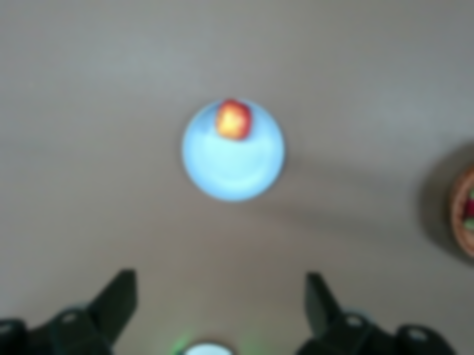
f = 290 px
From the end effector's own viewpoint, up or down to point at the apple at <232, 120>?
Up.
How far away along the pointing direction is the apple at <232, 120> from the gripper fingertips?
36.8cm.
